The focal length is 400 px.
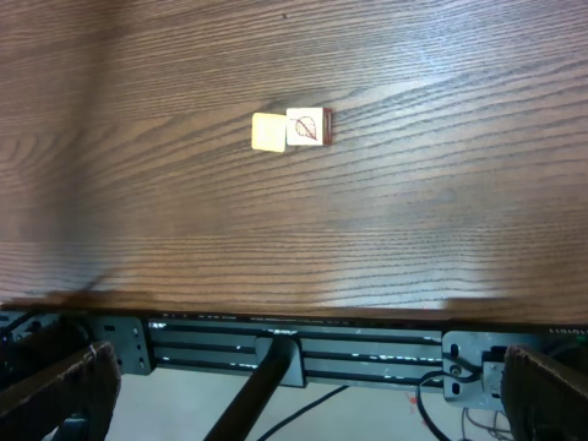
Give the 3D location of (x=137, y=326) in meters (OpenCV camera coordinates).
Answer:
(-0.167, 0.114, 0.431)

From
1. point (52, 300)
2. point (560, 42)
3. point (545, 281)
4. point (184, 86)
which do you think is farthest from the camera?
point (52, 300)

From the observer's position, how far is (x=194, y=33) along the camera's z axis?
0.37 metres

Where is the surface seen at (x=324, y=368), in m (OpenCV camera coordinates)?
(0.029, 0.140, 0.377)

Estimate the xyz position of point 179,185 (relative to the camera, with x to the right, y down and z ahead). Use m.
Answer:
(-0.116, -0.035, 0.406)

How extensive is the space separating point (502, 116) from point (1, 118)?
1.734 ft

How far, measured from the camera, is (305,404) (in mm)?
407

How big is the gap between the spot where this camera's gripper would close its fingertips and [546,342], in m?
0.26

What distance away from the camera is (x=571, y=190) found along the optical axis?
0.952ft

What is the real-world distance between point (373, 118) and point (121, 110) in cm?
25.7

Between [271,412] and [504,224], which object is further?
[271,412]

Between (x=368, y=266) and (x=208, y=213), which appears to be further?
(x=208, y=213)

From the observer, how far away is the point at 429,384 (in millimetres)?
342

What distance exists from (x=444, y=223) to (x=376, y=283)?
0.08 metres

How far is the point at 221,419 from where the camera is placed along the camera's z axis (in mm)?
286

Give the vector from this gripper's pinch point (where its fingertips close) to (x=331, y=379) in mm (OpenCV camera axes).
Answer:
(33, 117, 283)

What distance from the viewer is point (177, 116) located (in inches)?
15.39

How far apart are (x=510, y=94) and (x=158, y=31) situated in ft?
1.03

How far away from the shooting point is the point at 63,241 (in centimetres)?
47.7

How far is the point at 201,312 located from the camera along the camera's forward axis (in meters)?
0.43

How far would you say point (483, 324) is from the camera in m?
0.32

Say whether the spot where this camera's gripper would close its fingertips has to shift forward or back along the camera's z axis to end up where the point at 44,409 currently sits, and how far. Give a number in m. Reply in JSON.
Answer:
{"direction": "back", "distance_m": 0.023}

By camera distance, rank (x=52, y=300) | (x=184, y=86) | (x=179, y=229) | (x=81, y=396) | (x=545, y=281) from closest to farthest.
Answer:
(x=81, y=396) < (x=545, y=281) < (x=184, y=86) < (x=179, y=229) < (x=52, y=300)

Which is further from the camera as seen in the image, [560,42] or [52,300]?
[52,300]

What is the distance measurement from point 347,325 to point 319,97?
204mm

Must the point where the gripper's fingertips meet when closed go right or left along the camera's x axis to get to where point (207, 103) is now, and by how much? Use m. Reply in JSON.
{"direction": "left", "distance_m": 0.084}

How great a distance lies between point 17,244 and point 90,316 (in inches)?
5.90
